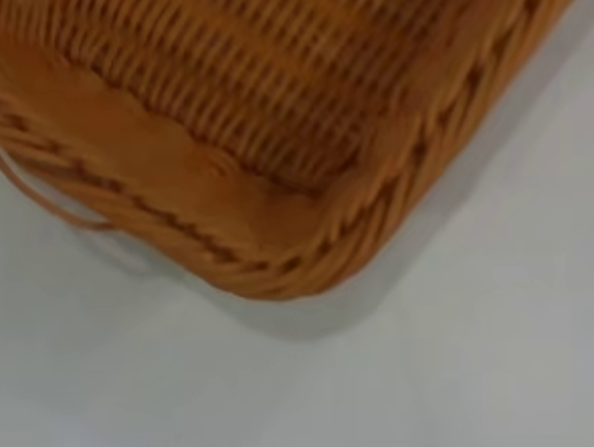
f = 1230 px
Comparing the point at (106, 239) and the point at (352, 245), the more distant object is the point at (106, 239).
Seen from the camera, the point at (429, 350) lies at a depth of 451 mm.
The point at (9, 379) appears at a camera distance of 483 mm.
